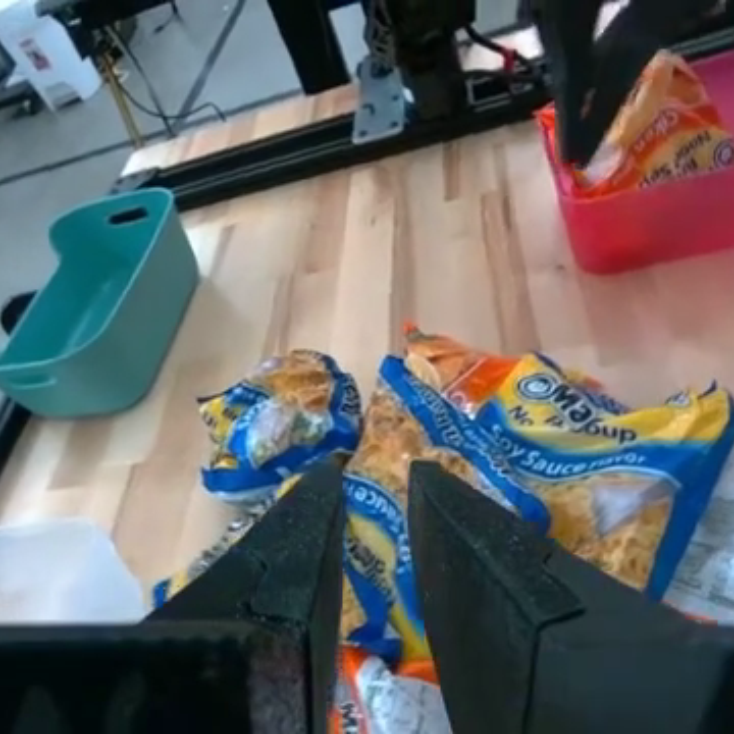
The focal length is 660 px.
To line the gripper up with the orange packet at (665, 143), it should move 8.1 inches right and 2.0 inches up.
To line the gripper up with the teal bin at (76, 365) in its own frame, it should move 7.1 inches left and 3.9 inches down.
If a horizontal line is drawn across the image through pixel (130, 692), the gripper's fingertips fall above it.
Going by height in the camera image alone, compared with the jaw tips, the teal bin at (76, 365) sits higher.
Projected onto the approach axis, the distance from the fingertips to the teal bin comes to 13.5 inches.
